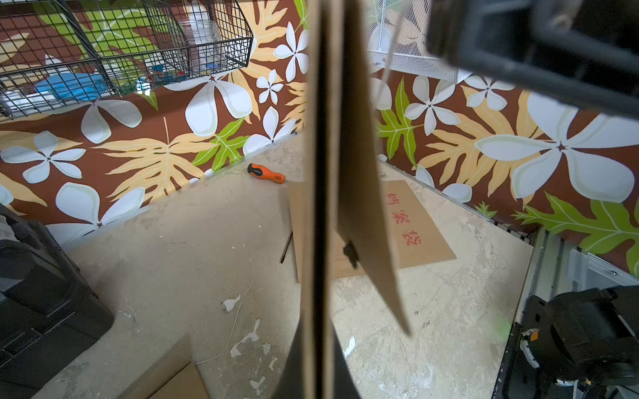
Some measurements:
[request] How far is the surface at (541, 141) from where the picture was taken?
[reply] approx. 465 mm
[request] how far is the surface at (233, 200) from the surface at (506, 387) in real life
[reply] approx. 603 mm
[request] Can you see whether the surface at (462, 315) or the surface at (233, 200) is farther from the camera?
[reply] the surface at (233, 200)
